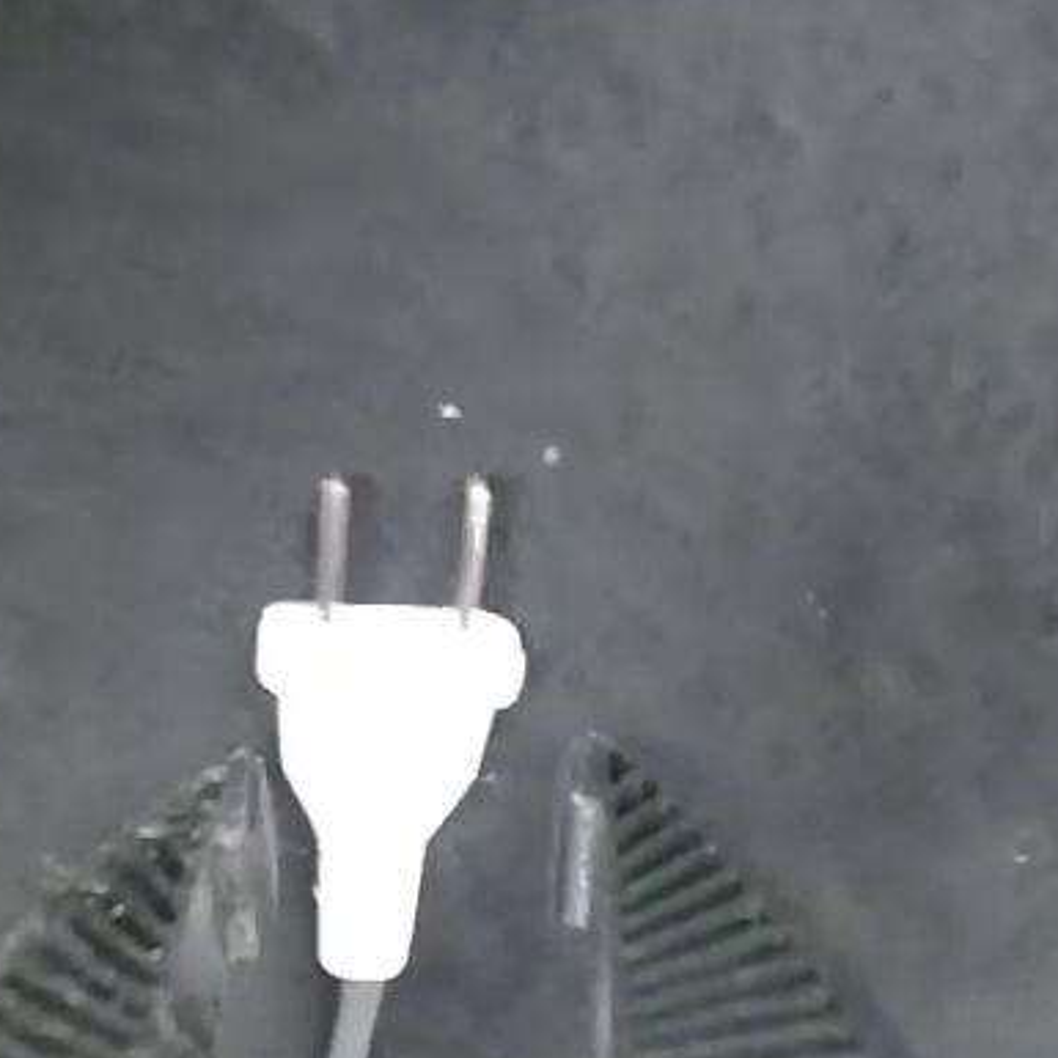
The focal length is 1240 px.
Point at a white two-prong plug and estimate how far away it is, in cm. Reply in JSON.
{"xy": [388, 691], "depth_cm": 11.3}
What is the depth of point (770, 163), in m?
0.104
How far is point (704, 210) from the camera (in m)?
0.105
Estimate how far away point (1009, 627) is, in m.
0.122
